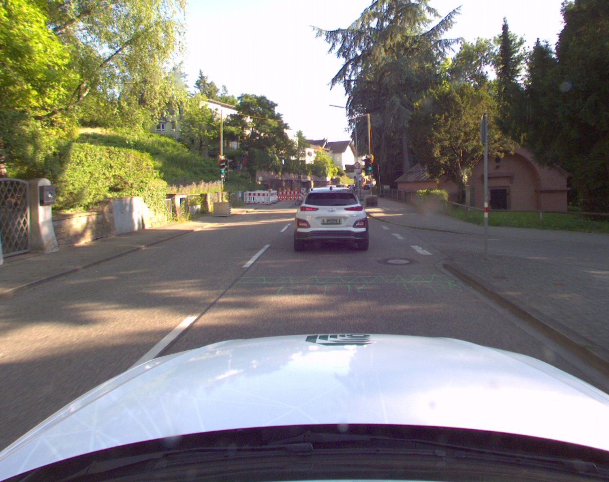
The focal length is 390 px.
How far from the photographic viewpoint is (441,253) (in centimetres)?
888

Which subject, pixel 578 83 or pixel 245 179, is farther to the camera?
pixel 245 179

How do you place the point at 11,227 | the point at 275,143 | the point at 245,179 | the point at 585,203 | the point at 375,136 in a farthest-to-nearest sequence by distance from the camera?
1. the point at 275,143
2. the point at 245,179
3. the point at 375,136
4. the point at 585,203
5. the point at 11,227

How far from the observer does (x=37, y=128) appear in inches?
391

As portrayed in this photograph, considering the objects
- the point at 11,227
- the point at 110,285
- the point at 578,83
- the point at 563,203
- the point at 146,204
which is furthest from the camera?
the point at 563,203

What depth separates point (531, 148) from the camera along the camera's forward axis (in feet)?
46.8

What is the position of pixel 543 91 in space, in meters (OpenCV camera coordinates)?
(7.96, -4.87, 11.95)

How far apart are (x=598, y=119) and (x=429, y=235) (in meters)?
6.65

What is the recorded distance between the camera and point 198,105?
56.1 m

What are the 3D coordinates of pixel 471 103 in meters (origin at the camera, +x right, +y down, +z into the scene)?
(8.59, -6.88, 18.77)

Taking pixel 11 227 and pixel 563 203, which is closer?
pixel 11 227

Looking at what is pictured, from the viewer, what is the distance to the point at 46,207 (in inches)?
414

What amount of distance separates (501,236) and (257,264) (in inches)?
325

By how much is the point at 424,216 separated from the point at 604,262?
10.6 metres

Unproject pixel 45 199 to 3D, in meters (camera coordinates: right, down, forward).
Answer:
(-6.41, -1.07, 10.30)

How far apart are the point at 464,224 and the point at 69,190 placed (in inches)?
519

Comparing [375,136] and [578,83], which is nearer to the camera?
[578,83]

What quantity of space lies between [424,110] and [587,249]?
512 inches

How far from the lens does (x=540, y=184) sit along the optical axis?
24.4 metres

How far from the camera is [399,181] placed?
115 ft

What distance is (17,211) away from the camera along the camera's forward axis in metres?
10.2

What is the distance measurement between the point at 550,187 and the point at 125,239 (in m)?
24.4

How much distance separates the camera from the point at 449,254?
8659 millimetres
